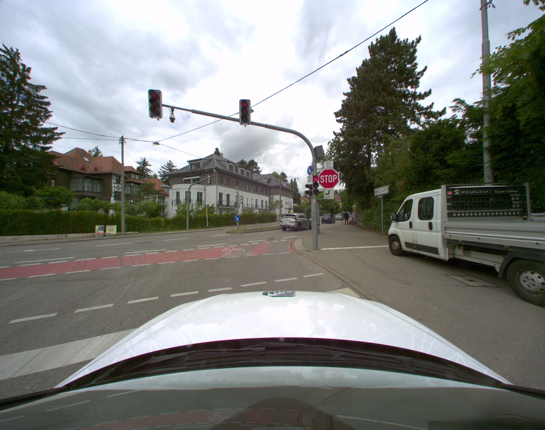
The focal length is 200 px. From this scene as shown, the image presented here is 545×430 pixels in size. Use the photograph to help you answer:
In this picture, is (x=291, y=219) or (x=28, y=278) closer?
(x=28, y=278)

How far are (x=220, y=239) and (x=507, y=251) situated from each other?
1224cm

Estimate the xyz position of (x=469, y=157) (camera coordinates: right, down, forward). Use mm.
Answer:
(7012, -2024, 7403)

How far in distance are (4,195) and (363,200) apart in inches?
1477

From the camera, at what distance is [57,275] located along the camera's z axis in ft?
17.8

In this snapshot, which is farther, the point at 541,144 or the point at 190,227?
the point at 190,227

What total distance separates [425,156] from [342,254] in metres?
5.99

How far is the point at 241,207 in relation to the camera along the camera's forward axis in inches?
1679

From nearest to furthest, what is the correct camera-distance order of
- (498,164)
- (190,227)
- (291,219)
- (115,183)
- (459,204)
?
(459,204) < (498,164) < (291,219) < (190,227) < (115,183)

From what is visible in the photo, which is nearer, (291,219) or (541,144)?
(541,144)

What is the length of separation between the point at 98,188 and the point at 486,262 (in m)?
55.9

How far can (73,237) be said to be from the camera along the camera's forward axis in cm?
1932

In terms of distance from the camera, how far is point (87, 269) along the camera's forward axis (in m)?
5.95

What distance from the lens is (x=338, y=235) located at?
13.6 m

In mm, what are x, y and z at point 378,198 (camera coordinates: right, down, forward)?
(7671, -1139, 15291)

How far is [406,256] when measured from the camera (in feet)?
23.0

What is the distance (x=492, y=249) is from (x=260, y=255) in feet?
20.4

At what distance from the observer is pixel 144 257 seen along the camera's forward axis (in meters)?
7.61

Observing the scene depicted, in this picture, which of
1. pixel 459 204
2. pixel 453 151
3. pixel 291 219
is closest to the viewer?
pixel 459 204

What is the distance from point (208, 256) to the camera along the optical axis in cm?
761

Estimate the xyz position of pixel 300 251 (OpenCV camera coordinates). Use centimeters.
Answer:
(101, 156, 846)

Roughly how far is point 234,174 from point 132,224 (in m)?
20.9

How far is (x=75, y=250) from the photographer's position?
9.82 m
